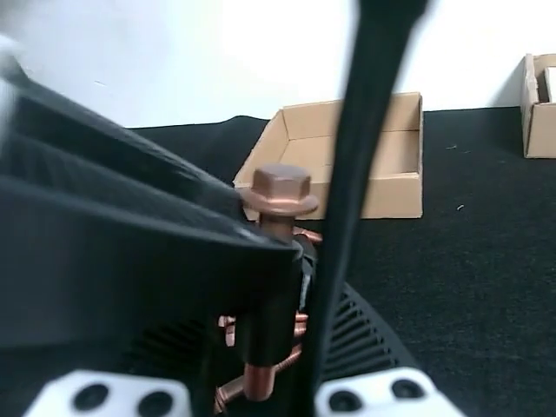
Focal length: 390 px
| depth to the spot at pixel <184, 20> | 48.0 cm |
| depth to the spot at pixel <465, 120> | 43.0 cm |
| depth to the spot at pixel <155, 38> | 50.9 cm |
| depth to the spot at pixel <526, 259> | 26.5 cm |
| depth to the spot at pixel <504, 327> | 23.3 cm |
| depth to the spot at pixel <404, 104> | 40.2 cm |
